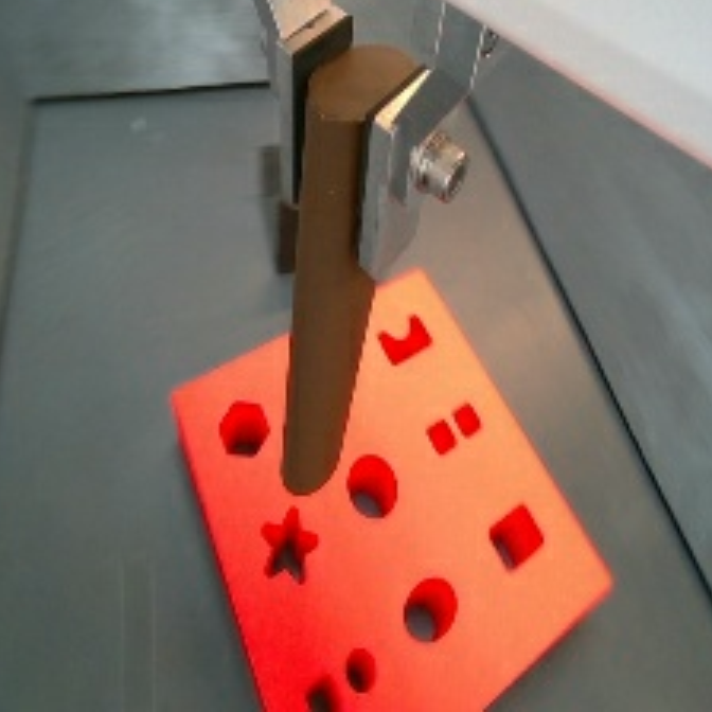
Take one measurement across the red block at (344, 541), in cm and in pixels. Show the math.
Real span ≈ 22.8 cm
Edge pixels: (232, 598), (530, 449)
Span in the image = sqrt((530 - 232)^2 + (598 - 449)^2) = 333 px
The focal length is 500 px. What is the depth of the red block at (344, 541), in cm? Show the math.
Distance from the camera = focal length * real span / span in the image = 500 * 22.8 / 333 = 34.2 cm
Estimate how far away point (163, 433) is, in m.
0.404
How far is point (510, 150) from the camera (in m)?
0.592
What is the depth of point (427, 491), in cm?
34.8
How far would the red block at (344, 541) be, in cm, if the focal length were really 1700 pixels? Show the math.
Distance from the camera = focal length * real span / span in the image = 1700 * 22.8 / 333 = 116.4 cm
